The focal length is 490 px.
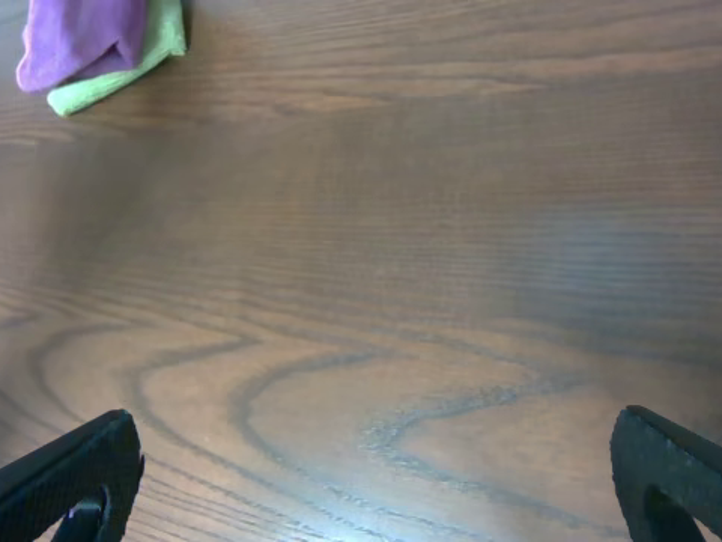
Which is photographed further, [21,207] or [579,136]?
[21,207]

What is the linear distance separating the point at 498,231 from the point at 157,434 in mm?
253

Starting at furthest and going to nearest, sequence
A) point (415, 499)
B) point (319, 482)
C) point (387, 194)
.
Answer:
1. point (387, 194)
2. point (319, 482)
3. point (415, 499)

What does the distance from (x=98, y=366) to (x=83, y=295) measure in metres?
0.071

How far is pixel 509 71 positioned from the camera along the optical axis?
0.320m

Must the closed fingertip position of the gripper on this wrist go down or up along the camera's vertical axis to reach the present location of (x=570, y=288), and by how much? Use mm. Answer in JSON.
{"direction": "up", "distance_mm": 25}

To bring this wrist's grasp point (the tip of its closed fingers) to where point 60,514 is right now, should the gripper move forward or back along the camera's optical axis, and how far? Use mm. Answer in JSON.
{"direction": "back", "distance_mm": 21}

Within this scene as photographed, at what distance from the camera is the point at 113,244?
41.1 cm

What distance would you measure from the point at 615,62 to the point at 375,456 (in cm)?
27.2

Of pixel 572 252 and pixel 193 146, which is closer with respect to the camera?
pixel 572 252

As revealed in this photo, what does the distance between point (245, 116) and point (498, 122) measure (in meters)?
0.210

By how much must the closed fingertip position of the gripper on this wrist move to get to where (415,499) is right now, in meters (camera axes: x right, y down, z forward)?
(0.027, 0.081, 0.151)

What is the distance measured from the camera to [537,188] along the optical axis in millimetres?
282

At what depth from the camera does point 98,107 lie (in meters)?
0.501

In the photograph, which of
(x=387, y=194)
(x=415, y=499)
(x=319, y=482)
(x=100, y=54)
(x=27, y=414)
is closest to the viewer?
(x=415, y=499)

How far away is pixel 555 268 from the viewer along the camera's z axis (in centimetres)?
26.0

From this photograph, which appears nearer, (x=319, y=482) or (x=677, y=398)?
(x=677, y=398)

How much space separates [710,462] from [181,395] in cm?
31.2

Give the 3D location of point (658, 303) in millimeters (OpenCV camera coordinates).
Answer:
(145, 16, 235)

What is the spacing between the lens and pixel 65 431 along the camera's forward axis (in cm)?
35.3

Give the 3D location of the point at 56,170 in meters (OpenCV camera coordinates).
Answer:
(-0.304, -0.100, 0.487)

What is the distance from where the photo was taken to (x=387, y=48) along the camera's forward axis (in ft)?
1.219

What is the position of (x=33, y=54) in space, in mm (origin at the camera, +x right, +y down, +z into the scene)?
(-332, -219, 494)

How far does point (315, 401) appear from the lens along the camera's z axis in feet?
0.940

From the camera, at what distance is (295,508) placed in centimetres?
26.8

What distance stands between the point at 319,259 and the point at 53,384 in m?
0.236

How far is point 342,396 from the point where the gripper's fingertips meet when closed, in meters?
0.190
